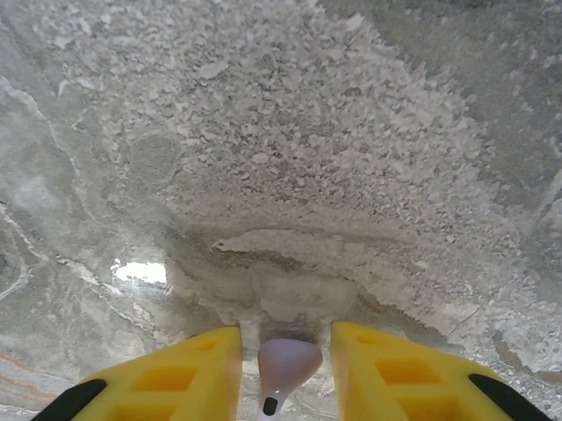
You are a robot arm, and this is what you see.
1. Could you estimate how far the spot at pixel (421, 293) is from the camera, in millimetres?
89mm.
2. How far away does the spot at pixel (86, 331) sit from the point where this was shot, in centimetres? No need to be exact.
9cm.
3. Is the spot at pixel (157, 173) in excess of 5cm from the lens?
Yep.
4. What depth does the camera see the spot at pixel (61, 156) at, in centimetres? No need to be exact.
7cm.
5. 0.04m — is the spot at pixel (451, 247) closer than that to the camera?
Nope.
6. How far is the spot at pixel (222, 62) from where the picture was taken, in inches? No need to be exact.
3in.
